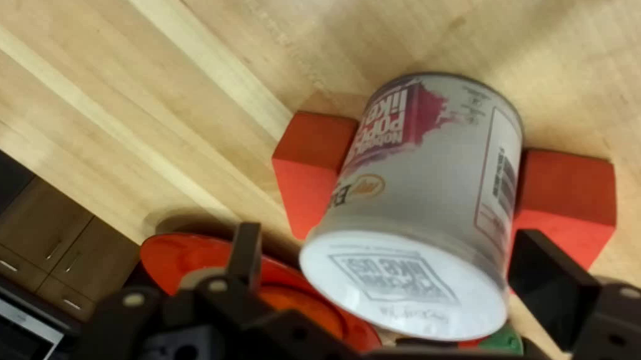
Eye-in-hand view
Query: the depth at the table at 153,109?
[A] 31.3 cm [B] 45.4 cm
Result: A
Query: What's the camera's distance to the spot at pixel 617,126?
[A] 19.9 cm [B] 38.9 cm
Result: A
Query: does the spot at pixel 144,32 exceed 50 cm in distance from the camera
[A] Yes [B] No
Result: B
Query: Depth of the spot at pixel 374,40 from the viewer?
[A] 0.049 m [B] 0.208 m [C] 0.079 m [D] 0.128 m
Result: B
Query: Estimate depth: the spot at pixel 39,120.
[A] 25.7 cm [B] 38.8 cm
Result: B
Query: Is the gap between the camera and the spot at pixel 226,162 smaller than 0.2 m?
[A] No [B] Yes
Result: A
